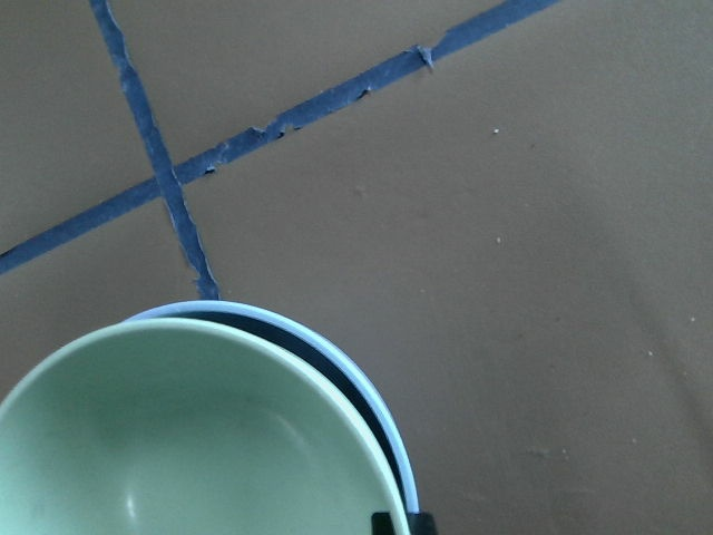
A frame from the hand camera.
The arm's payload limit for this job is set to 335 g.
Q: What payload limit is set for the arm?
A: 335 g
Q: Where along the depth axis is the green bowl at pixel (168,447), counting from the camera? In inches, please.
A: Approximately 8 inches
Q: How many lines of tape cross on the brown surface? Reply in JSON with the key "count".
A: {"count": 2}
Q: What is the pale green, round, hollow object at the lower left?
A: A bowl
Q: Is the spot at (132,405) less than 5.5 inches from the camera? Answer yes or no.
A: No
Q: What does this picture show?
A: A pale green bowl sits in front of a blue bowl over a brown surface marked with two crossing lines of blue tape.
